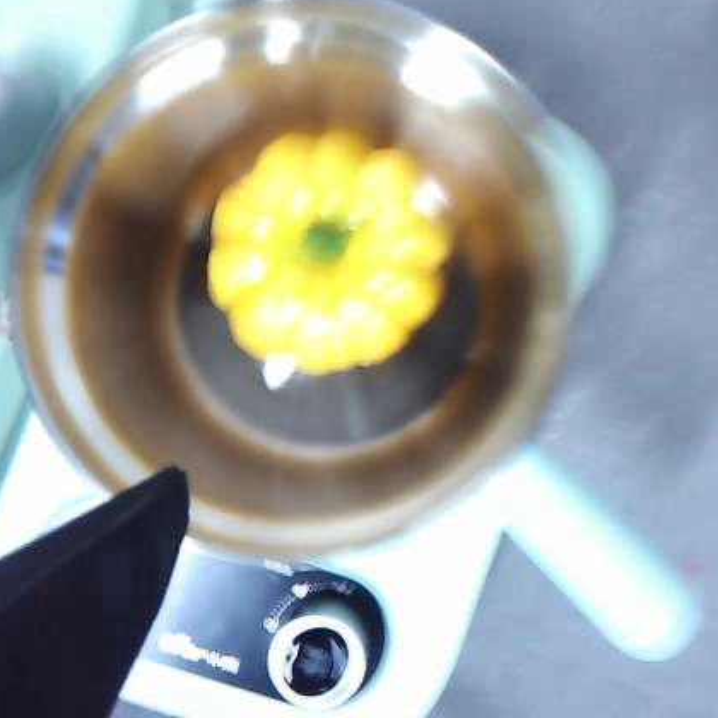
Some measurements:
Of the steamer at (508, 392) and the yellow pumpkin at (327, 247), the one the claw is nearest to is the steamer.
